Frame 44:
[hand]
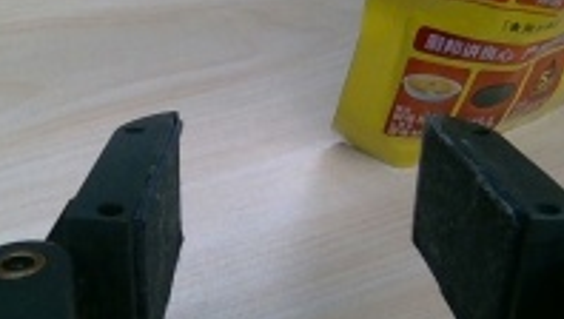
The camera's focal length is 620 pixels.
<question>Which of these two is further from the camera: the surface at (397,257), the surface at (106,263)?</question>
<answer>surface at (397,257)</answer>
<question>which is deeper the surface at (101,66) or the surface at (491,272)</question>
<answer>surface at (101,66)</answer>
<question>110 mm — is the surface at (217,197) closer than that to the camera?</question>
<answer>No.</answer>
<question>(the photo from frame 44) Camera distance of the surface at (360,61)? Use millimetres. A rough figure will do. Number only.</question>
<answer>161</answer>
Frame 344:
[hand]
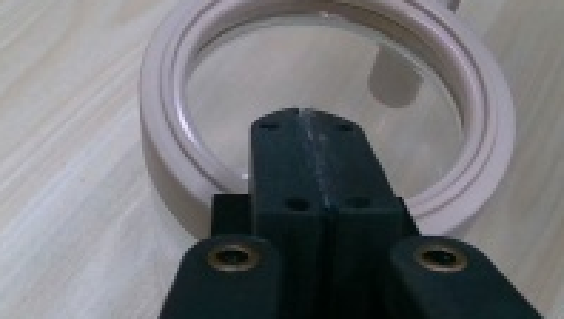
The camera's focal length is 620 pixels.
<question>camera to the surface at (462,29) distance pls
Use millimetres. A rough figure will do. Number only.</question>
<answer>138</answer>
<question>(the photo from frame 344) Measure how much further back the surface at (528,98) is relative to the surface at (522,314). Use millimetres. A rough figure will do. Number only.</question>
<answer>204</answer>
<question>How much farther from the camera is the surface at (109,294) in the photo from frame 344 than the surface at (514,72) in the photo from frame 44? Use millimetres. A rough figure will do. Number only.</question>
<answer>33</answer>
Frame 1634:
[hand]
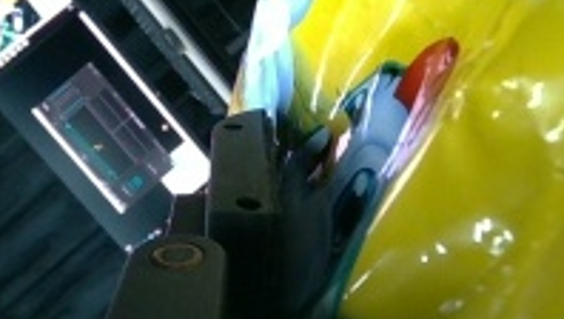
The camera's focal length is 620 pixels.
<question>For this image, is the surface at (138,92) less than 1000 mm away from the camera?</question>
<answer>No.</answer>
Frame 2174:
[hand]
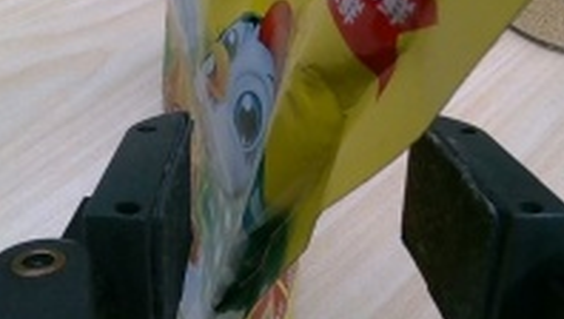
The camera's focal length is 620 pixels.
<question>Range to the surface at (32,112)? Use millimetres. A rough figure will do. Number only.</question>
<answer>201</answer>
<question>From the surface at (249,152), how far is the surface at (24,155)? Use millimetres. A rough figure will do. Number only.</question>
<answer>125</answer>
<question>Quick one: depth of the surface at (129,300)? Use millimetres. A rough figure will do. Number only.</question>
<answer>78</answer>
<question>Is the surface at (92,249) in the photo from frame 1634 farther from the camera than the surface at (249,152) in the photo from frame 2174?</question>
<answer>Yes.</answer>
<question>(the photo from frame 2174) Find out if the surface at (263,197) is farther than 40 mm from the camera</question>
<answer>Yes.</answer>
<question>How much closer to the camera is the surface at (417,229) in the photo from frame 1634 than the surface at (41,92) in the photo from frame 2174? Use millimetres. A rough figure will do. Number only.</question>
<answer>142</answer>
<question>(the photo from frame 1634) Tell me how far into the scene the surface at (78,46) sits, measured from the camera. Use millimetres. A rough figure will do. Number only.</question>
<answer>1680</answer>
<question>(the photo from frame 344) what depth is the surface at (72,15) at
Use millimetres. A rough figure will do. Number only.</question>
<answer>264</answer>
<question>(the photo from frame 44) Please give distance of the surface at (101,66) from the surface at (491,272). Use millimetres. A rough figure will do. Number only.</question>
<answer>150</answer>
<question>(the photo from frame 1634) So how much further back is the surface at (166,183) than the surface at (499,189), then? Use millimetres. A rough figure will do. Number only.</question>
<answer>1699</answer>
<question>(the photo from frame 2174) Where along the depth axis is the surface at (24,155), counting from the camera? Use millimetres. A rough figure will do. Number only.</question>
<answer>190</answer>
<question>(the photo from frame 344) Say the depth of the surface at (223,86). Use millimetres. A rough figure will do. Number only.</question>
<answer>251</answer>
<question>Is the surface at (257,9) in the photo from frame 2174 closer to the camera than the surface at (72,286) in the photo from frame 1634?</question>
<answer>Yes.</answer>
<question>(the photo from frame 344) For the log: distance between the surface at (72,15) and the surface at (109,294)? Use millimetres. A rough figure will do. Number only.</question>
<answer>131</answer>
